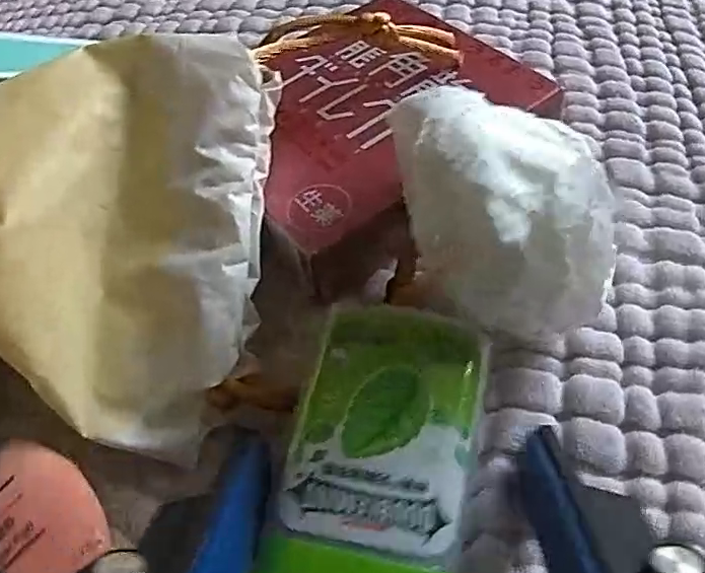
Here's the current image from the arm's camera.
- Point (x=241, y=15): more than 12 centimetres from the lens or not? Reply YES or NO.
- YES
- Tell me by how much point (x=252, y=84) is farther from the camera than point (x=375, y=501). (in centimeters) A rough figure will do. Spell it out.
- three centimetres
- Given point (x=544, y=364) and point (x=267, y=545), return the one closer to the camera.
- point (x=267, y=545)
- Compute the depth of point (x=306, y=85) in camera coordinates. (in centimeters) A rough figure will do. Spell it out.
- eighteen centimetres
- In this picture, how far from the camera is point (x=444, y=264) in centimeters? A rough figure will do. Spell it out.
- thirteen centimetres
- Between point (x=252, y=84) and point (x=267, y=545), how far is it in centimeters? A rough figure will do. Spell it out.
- ten centimetres
